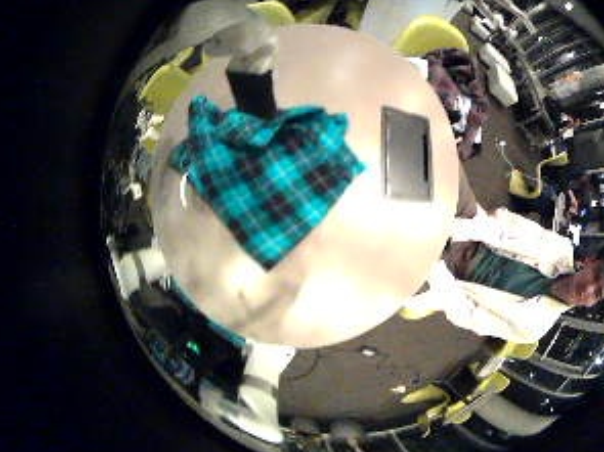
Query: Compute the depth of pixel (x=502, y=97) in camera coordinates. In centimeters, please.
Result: 28.1 cm
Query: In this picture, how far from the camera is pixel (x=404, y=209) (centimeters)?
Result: 27.1 cm
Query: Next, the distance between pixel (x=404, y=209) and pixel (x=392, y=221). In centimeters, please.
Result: 4.0 cm
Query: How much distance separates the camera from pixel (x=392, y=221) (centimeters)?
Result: 27.8 cm
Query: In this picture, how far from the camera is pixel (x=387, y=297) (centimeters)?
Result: 29.8 cm
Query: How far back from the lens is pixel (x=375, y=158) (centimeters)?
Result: 27.1 cm
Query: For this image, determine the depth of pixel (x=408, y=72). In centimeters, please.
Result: 22.2 cm
